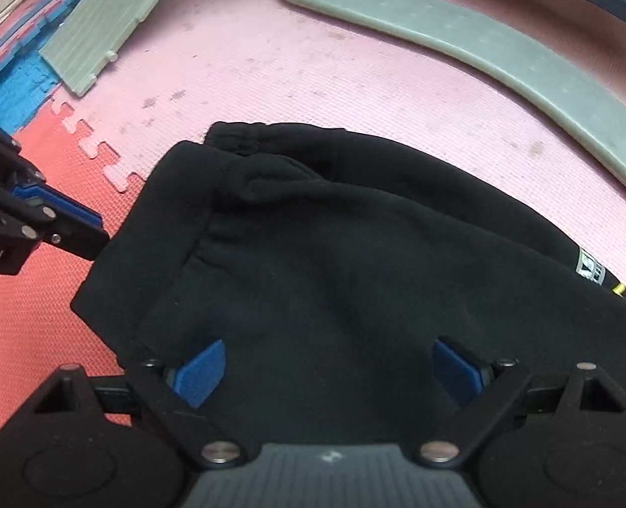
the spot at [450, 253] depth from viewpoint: 0.166 m
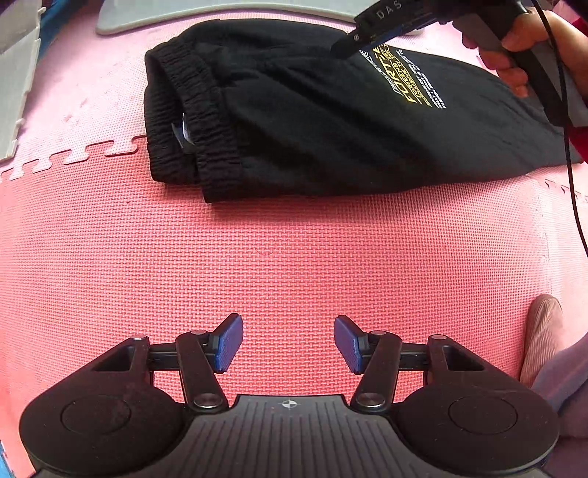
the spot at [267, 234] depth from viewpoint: 0.285 m
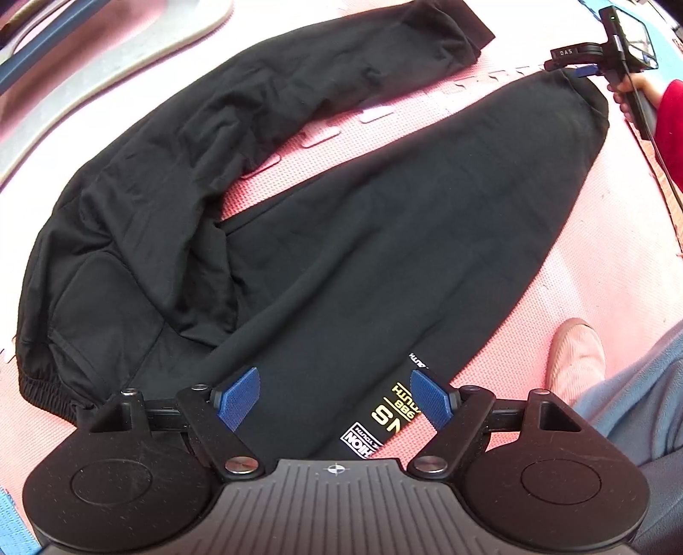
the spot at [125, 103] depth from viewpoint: 0.292 m
